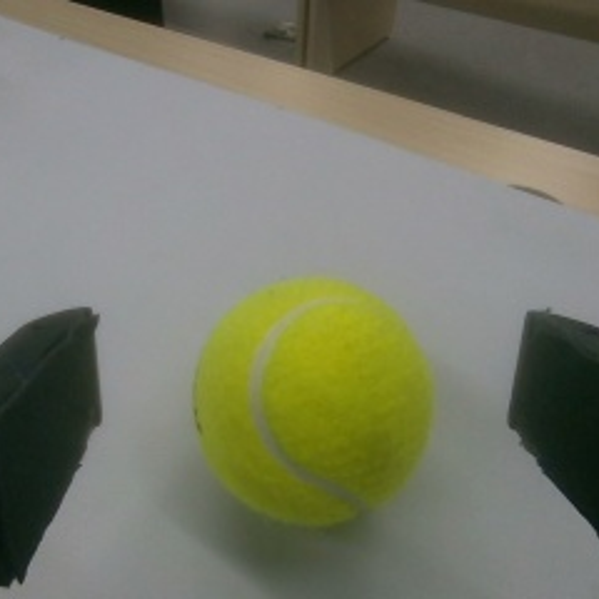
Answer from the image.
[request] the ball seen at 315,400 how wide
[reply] 2.4 in
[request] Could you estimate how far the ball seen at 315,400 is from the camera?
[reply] 4.9 in
